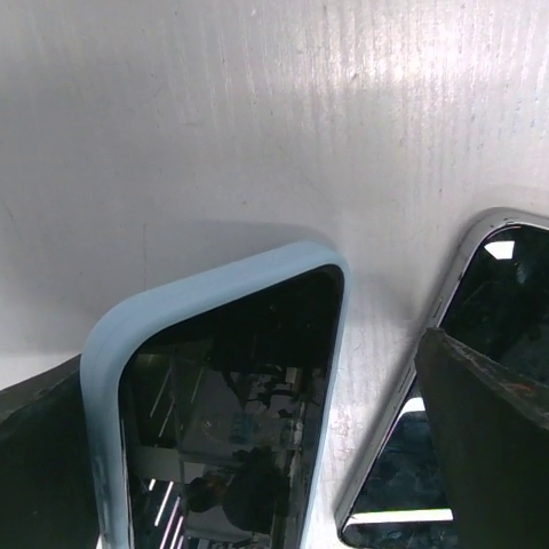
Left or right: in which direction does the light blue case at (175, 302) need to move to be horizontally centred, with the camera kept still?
Right.

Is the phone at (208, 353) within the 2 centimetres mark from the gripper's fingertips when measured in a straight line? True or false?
False.

